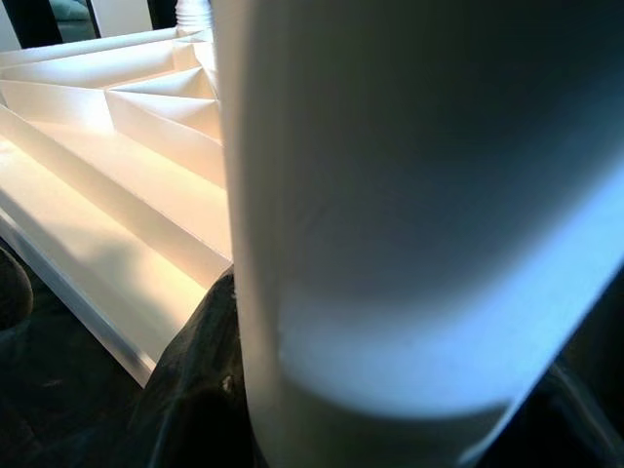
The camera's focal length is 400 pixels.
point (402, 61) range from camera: 4 centimeters
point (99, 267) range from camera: 16 centimeters
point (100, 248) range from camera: 17 centimeters
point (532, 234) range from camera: 5 centimeters
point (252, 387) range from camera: 6 centimeters
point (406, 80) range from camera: 4 centimeters
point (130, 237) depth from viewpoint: 18 centimeters
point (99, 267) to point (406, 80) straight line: 16 centimeters
